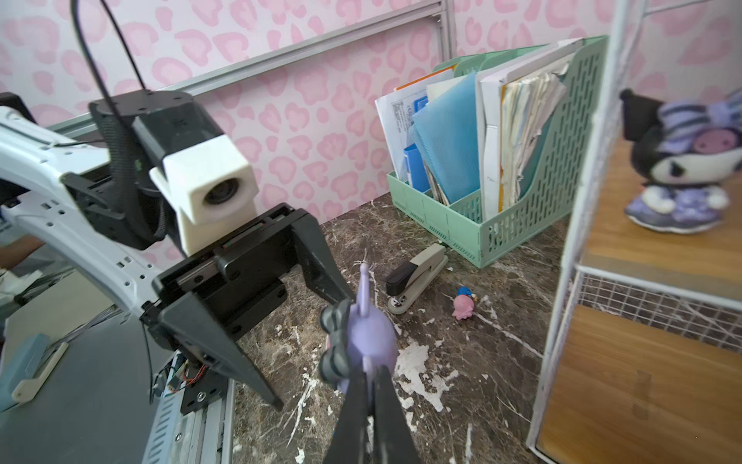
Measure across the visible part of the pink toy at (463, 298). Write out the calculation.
Actual size ≈ 4.8 cm
Edges: (462, 318), (465, 286)
Size in pixels = √((465 - 462)² + (318 - 286)²) = 32 px
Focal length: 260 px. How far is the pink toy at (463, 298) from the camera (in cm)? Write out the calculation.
Depth = focal length · actual size / size in pixels = 260 · 4.8 / 32 = 39.0 cm
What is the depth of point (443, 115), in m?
0.462
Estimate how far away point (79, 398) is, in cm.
48.7
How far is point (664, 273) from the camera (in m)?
0.116
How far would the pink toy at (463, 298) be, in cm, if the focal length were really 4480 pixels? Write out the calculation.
Depth = focal length · actual size / size in pixels = 4480 · 4.8 / 32 = 672.0 cm
